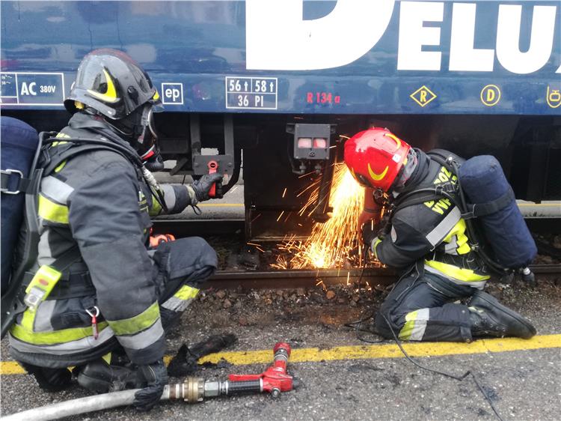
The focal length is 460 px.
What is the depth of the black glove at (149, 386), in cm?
219.9
